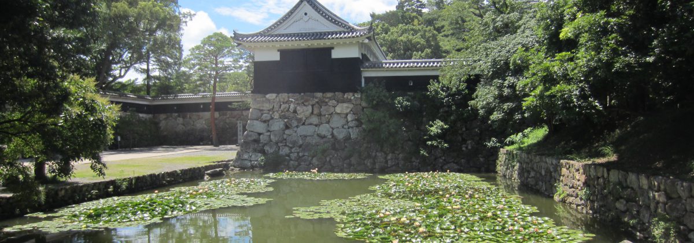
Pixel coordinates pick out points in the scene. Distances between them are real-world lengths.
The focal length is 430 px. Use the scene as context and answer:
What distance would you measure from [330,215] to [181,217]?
110 inches

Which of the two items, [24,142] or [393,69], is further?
[393,69]

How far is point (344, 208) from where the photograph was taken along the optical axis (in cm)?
805

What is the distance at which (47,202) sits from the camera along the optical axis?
326 inches

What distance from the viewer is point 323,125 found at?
16.7 metres

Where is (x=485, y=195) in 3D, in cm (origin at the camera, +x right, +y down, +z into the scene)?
(283, 152, 878)

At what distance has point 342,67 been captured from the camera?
16.7 meters

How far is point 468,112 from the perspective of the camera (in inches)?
611

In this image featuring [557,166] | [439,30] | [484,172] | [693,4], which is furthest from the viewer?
[439,30]

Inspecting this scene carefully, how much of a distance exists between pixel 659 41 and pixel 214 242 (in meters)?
6.30

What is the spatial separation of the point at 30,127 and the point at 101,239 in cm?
222

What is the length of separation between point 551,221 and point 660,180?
164 centimetres

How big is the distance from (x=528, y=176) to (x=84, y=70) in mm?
9733

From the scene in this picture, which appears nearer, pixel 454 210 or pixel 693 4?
pixel 693 4

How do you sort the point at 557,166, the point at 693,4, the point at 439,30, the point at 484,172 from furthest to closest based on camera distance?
1. the point at 439,30
2. the point at 484,172
3. the point at 557,166
4. the point at 693,4

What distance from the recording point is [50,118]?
698 cm

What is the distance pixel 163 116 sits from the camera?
2662 cm

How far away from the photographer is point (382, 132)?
1538 centimetres

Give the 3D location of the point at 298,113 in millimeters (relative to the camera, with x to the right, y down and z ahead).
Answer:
(-1910, -309, 17000)

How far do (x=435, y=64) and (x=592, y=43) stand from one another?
10.7 m

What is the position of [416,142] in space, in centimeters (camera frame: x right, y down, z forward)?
(253, 77, 1559)

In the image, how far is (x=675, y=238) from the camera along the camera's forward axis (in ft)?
15.5

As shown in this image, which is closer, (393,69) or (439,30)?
(393,69)
